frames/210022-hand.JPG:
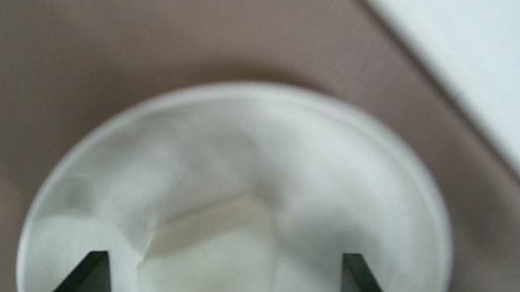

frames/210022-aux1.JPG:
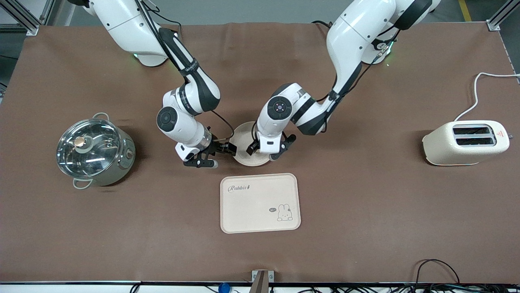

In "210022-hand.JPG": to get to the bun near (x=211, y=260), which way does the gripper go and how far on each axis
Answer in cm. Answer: left by 0.7, up by 0.2, forward by 1.2
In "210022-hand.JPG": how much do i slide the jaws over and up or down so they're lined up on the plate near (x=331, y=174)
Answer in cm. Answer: right by 4.7, up by 3.9
